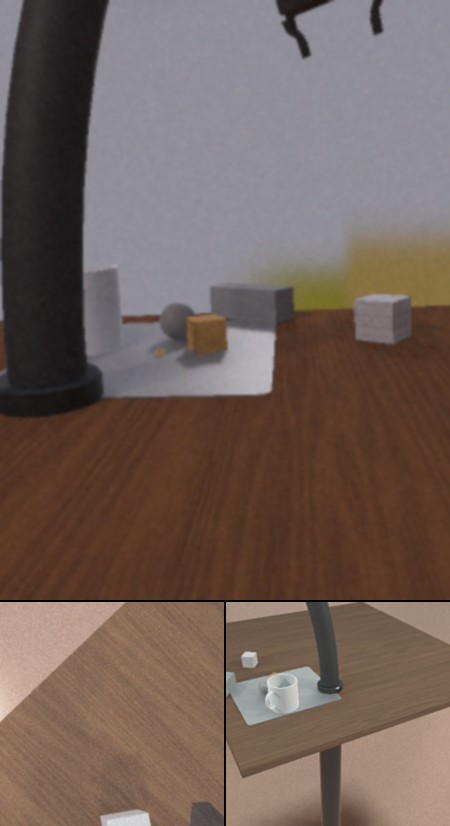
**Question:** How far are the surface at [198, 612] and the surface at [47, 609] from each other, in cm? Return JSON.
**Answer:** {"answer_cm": 91.8}

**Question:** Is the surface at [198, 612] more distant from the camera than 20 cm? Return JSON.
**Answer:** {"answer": true}

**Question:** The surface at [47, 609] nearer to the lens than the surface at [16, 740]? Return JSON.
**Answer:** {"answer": false}

